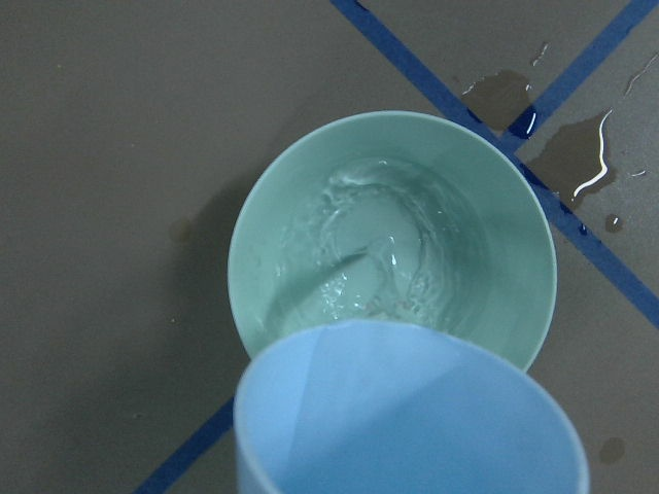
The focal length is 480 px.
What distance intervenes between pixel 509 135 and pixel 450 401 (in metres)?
0.13

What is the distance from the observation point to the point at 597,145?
21.7 cm

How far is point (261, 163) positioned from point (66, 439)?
15.8cm

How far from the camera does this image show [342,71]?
220 mm

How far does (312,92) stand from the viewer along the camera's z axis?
0.723ft

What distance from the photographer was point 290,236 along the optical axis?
0.21 m

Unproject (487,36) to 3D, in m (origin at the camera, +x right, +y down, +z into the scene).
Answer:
(0.073, -0.096, 0.219)

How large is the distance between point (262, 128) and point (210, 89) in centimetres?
3.0

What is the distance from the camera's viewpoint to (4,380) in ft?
0.73

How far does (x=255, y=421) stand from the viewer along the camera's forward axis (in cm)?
13.2

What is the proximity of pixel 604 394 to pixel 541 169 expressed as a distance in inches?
4.20

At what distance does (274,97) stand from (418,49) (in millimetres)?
70

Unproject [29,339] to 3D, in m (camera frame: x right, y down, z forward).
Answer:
(-0.141, 0.044, 0.222)

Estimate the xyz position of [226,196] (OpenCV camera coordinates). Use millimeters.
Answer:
(-48, -23, 221)

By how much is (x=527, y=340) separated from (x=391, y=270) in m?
0.06

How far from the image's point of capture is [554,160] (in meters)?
0.22

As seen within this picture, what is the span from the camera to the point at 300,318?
0.699 feet

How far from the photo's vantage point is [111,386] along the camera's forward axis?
0.22m
